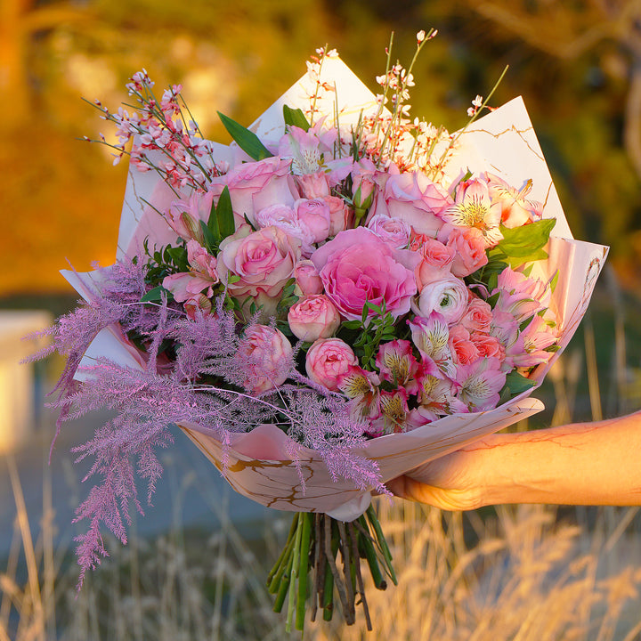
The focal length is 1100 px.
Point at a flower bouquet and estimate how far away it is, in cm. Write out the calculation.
Position in the image: (317, 307)
Edge pixels: (81, 507), (539, 151)
Size in the image = √((539 - 81)² + (507 - 151)²) = 580 px
Real size ≈ 47.9 cm
Distance from the camera = focal length × real size / size in the image = 1100 × 47.9 / 580 = 90.8 cm
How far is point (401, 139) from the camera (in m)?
0.999
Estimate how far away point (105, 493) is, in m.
0.862
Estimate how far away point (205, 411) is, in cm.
84.5
